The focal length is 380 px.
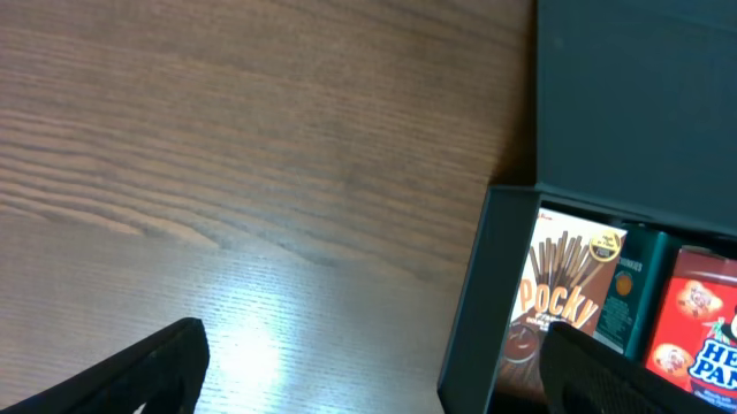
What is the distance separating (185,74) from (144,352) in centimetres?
26.8

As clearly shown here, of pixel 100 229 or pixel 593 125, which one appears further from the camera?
pixel 100 229

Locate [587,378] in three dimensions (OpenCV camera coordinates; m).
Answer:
(0.044, 0.035, 0.075)

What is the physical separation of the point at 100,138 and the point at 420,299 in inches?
11.16

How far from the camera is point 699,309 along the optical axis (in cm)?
23.3

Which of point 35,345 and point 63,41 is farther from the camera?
point 35,345

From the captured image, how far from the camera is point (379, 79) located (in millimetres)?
292

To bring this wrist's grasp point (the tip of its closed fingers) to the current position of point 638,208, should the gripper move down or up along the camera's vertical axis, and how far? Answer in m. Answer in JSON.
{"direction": "up", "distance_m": 0.033}

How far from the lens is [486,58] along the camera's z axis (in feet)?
0.96

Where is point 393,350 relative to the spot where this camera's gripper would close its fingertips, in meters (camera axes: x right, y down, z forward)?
(0.020, 0.086, 0.218)

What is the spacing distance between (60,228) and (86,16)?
16.4 centimetres

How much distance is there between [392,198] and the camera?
11.83 inches

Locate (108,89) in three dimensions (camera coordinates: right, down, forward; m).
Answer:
(-0.201, -0.091, 0.284)

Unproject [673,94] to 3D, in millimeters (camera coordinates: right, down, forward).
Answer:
(216, -81, 264)

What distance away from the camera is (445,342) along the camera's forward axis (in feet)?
1.03

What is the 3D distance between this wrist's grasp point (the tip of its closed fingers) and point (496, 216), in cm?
20.7

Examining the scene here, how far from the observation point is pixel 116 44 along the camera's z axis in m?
0.28

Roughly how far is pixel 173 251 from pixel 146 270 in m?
0.03

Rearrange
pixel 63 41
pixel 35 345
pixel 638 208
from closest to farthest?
pixel 638 208 → pixel 63 41 → pixel 35 345

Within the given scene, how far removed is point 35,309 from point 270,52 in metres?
0.28

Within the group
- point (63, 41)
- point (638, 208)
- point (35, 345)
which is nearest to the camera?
point (638, 208)

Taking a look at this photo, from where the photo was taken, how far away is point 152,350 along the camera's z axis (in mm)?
74

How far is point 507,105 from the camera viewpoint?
29.7 cm

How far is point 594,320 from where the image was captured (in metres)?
0.29

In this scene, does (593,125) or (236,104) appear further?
(236,104)

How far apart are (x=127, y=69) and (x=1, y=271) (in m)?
0.19

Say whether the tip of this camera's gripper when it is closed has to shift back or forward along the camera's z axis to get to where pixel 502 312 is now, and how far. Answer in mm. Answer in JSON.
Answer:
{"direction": "forward", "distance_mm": 144}
